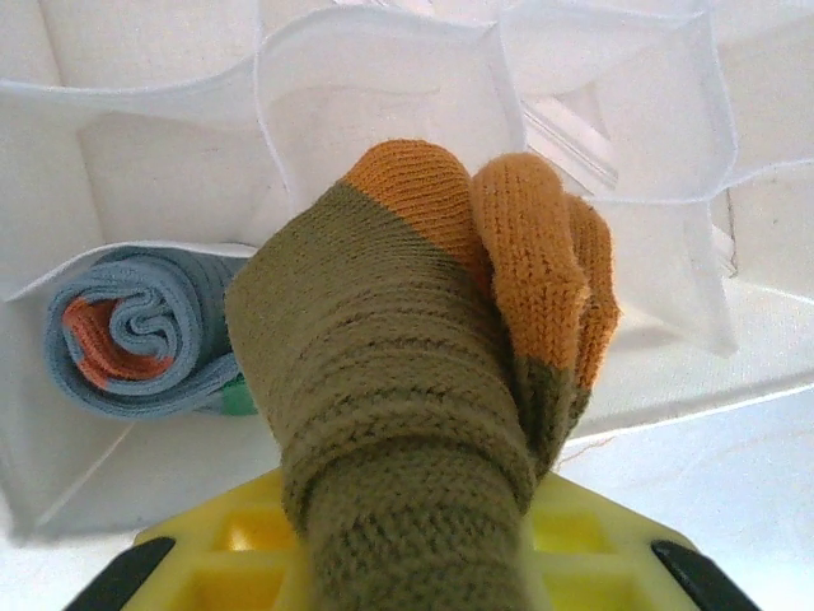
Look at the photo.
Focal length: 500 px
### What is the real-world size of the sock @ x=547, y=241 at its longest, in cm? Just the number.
4.5

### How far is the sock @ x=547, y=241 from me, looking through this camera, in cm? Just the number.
7.6

